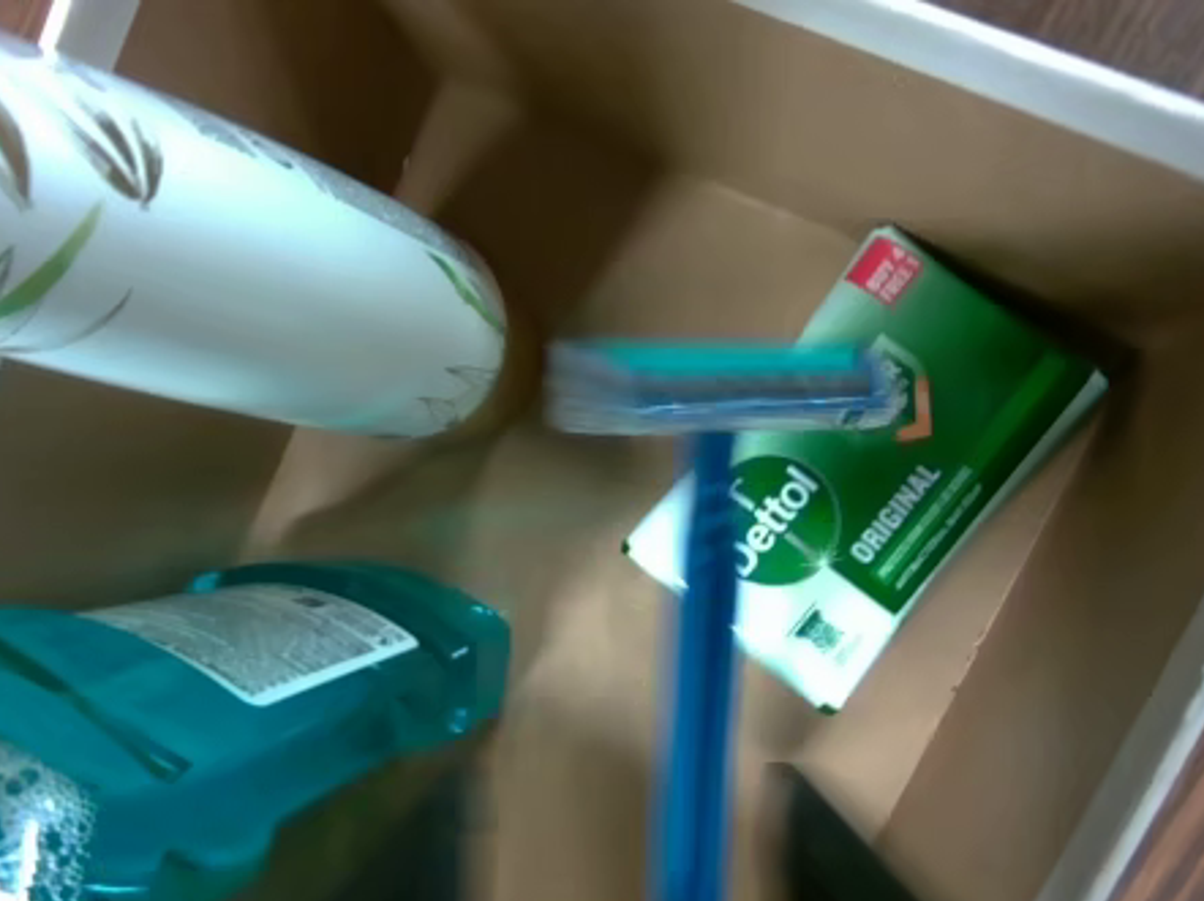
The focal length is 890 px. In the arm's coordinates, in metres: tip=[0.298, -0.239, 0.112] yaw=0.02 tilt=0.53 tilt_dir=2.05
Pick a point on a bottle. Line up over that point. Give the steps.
Bottle: pixel (39, 213)
Spot straight below the gripper: (737, 658)
Offset right in the image ≈ -0.044 m
Offset up in the image ≈ 0.057 m
Image right, in the arm's axes = (cos(yaw), sin(yaw)) = (cos(0.02), sin(0.02)) = (1.000, 0.020)
Image up, in the arm's axes = (-sin(yaw), cos(yaw)) = (-0.020, 1.000)
Move = offset right · image right + offset up · image up = -0.044 · (1.000, 0.020) + 0.057 · (-0.020, 1.000) = (-0.045, 0.056) m
Goal = tip + move = (0.298, -0.239) + (-0.045, 0.056) = (0.253, -0.183) m
Distance to move = √((-0.045)² + 0.056²) = 0.072 m
Lined up to begin with (within 0.02 m)? 0.072 ≥ 0.02, so no
